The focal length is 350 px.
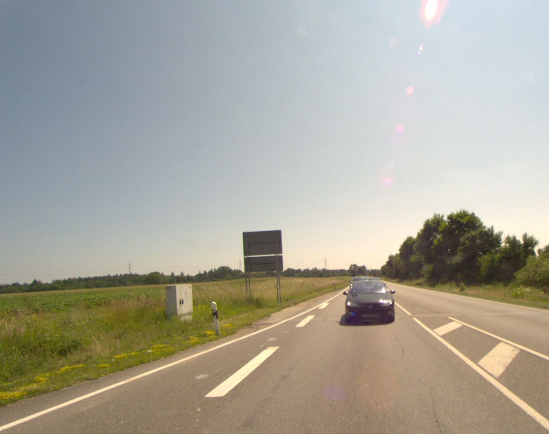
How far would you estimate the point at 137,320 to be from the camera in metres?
13.2

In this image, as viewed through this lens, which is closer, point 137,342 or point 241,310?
point 137,342

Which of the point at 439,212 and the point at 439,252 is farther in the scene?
the point at 439,212

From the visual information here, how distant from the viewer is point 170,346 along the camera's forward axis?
368 inches

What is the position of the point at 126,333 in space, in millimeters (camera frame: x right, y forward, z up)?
(-4179, 11226, -3481)

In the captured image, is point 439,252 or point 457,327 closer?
point 457,327

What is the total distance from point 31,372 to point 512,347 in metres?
10.0

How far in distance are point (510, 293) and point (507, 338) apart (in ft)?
50.8

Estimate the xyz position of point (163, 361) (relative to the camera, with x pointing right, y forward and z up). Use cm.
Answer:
(-228, 783, -308)

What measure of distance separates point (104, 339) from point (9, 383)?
4045mm

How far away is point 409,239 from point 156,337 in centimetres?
6896

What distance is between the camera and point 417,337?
806 centimetres

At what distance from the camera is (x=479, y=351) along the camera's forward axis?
20.0 feet

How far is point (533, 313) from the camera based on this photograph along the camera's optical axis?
36.2ft

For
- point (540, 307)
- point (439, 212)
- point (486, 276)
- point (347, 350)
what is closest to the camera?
point (347, 350)

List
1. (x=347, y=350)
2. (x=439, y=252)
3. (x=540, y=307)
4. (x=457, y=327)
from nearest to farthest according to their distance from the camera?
(x=347, y=350)
(x=457, y=327)
(x=540, y=307)
(x=439, y=252)

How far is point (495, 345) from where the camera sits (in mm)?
6495

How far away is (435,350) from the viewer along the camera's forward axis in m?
6.44

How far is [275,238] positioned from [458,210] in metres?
35.1

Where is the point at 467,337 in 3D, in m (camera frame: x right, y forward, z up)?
(4.89, 7.66, -2.98)

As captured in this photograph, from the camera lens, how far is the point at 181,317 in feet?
43.2

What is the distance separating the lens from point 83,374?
23.8 ft

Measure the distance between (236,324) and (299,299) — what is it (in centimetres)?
1373
